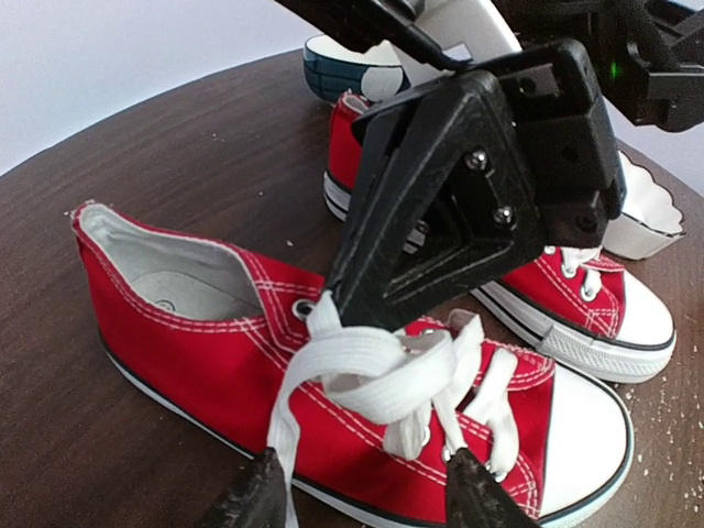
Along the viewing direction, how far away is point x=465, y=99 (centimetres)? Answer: 9.4cm
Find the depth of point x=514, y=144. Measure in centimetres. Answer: 10.6cm
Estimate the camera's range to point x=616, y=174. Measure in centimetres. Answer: 10.1cm
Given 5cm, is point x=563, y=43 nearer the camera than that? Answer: no
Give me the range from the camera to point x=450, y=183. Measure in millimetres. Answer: 117mm
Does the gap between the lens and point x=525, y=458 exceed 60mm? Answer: yes
